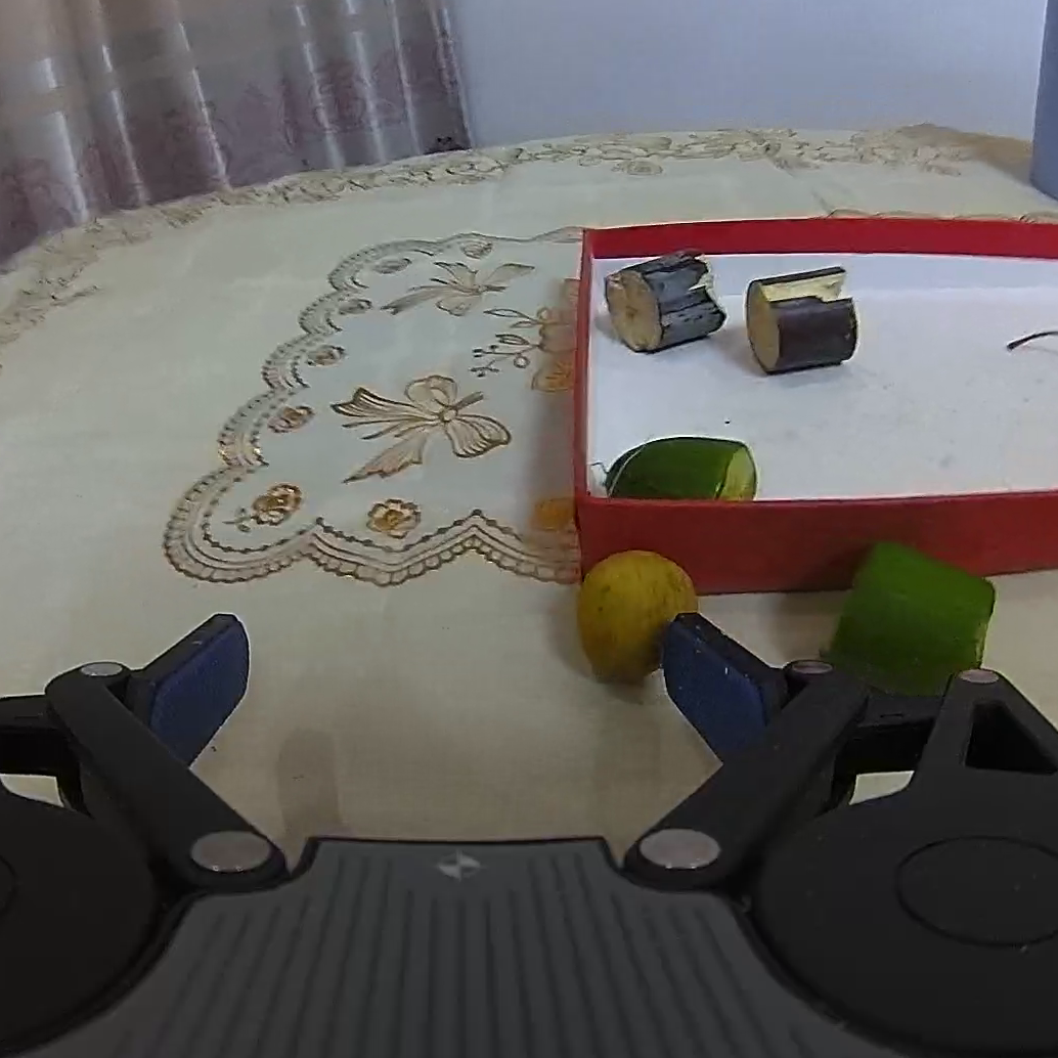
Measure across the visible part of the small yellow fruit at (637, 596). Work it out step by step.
True span: about 3.0 cm
Opposite edges: (591, 666), (664, 557)
Span in pixels = sqrt((664 - 591)^2 + (666 - 557)^2) = 131 px
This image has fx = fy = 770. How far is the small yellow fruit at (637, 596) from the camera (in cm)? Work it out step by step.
Depth = focal length * true span / span in pixels = 770 * 3.0 / 131 = 17.6 cm
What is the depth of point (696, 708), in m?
0.11
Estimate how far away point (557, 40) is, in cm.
115.1
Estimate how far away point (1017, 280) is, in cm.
29.1
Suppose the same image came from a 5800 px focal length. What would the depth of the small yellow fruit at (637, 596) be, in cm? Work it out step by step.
Depth = focal length * true span / span in pixels = 5800 * 3.0 / 131 = 132.8 cm
